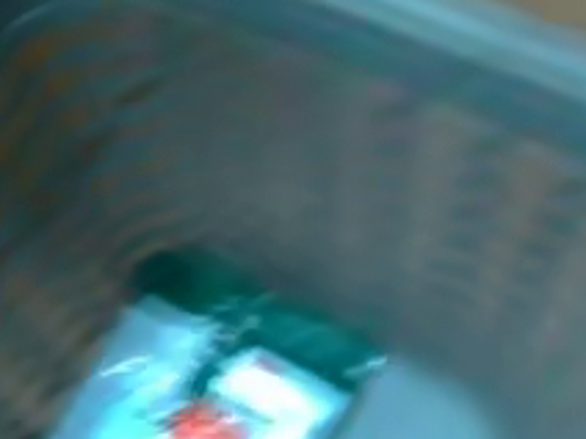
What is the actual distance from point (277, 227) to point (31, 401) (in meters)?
0.17

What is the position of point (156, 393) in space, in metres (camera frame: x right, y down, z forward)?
(-0.077, 0.097, 0.501)

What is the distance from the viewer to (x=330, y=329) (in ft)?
1.66

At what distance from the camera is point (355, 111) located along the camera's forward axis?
33.7 centimetres

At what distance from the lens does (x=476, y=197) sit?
1.130 feet

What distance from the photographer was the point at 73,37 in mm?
361

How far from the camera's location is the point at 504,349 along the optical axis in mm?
432

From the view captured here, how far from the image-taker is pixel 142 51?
1.194 feet

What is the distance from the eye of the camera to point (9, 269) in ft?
1.38

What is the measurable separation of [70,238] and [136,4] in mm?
156

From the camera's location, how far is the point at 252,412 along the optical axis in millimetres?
495

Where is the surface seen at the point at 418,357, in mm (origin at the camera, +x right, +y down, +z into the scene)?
(67, 74, 485)

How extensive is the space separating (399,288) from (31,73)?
7.71 inches

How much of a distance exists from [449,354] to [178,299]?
160 millimetres
